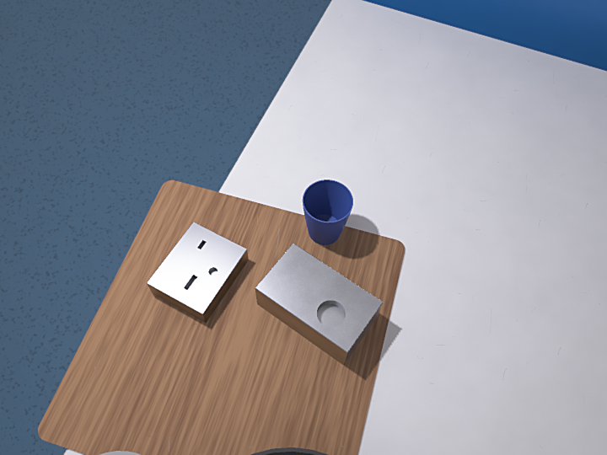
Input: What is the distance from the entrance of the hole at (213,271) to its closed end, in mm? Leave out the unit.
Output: 7
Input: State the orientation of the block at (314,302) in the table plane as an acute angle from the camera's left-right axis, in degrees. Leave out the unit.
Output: 36
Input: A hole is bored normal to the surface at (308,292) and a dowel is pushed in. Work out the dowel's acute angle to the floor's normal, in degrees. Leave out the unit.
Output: 0
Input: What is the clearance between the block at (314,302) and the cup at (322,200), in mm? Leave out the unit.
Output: 26
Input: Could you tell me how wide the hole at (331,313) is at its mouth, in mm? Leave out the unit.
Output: 26
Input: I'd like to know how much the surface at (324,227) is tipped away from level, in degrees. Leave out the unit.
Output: 84
